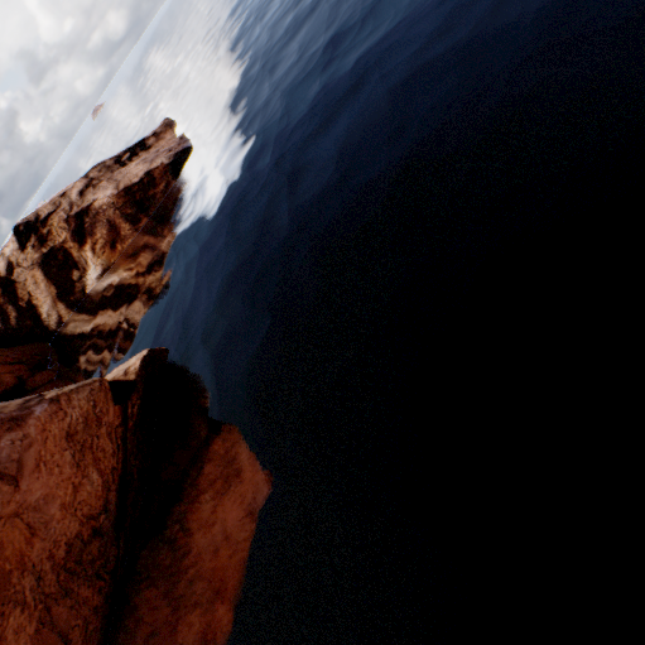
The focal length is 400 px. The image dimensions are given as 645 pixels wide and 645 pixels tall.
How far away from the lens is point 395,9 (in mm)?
25366

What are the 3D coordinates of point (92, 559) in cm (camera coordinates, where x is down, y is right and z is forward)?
(1033, -1013, 1771)

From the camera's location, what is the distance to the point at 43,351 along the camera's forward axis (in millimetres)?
46638

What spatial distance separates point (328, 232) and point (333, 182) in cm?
355

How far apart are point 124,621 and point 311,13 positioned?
47.0m

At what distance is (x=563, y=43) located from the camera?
14.9 metres

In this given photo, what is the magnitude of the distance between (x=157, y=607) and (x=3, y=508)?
709 cm

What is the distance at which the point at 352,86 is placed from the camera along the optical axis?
24.6 meters

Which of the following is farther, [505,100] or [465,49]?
[465,49]

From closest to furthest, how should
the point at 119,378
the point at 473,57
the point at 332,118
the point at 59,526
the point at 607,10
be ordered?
the point at 607,10, the point at 59,526, the point at 473,57, the point at 119,378, the point at 332,118

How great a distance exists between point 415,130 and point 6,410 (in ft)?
70.6

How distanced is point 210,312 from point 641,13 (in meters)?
22.5

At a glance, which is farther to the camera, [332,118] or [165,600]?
[332,118]

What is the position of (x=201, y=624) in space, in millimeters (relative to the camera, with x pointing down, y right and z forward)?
(10481, -4293, 14433)

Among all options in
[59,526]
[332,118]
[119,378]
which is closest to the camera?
[59,526]

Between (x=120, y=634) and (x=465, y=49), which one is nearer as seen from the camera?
(x=120, y=634)

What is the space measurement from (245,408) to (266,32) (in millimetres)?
46371

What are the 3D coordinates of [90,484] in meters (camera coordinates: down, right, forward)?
(7.02, -10.24, 17.56)

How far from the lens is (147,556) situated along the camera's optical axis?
18.0 metres

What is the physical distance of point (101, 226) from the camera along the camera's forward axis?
144ft

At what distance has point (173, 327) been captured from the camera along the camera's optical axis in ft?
87.5

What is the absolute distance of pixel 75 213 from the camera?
143 feet

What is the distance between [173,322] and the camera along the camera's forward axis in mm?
27032
